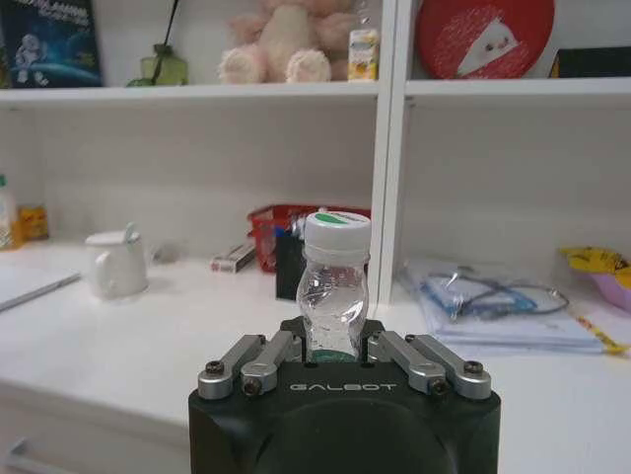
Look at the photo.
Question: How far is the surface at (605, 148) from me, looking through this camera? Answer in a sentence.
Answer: From where the picture was taken, the surface at (605, 148) is about 69.4 cm away.

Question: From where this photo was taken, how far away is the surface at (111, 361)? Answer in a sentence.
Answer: The distance from the camera to the surface at (111, 361) is 45.6 cm.

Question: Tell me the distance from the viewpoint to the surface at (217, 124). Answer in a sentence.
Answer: The scene depth at the surface at (217, 124) is 89.0 cm.

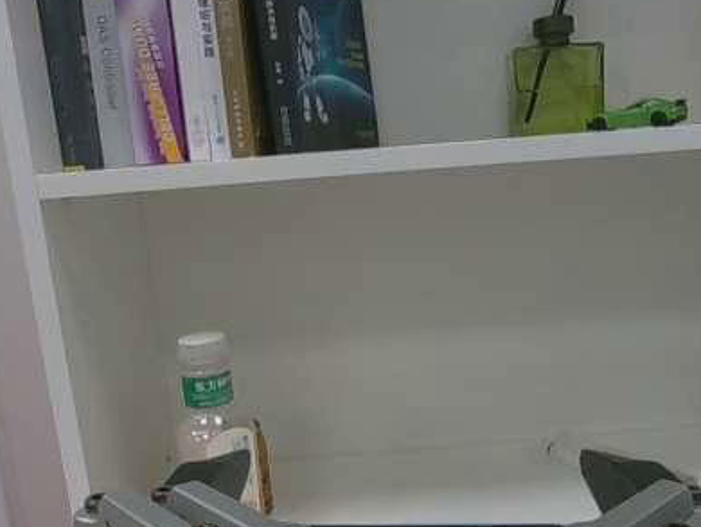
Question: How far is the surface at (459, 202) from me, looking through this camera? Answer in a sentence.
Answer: From where the picture was taken, the surface at (459, 202) is about 76.5 cm away.

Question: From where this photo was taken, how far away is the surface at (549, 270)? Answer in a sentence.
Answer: The distance from the camera to the surface at (549, 270) is 77.4 cm.

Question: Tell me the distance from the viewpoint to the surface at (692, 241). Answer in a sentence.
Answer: The scene depth at the surface at (692, 241) is 76.6 cm.

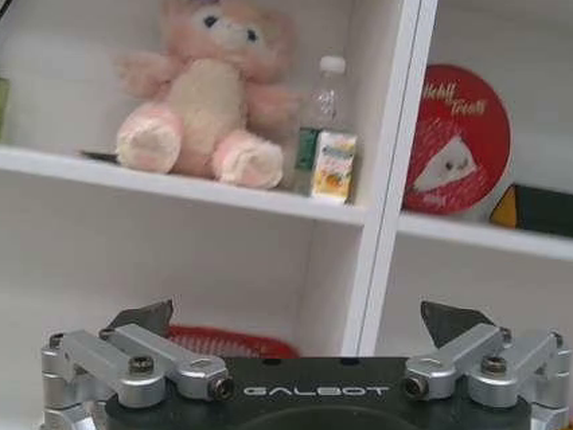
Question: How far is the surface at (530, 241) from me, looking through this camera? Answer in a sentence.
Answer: From where the picture was taken, the surface at (530, 241) is about 61.1 cm away.

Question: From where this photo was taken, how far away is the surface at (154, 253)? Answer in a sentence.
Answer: The distance from the camera to the surface at (154, 253) is 77.6 cm.

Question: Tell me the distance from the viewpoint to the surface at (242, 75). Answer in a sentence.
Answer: The scene depth at the surface at (242, 75) is 68.2 cm.

